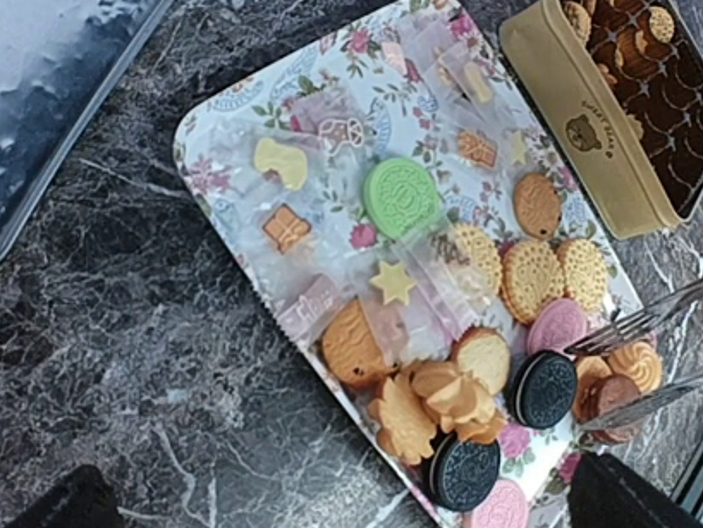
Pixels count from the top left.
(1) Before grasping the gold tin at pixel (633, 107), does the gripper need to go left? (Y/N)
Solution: N
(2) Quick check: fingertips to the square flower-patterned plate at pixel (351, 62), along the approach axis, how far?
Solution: 0.253 meters
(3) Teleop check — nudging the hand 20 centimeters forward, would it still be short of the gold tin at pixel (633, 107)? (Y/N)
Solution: Y
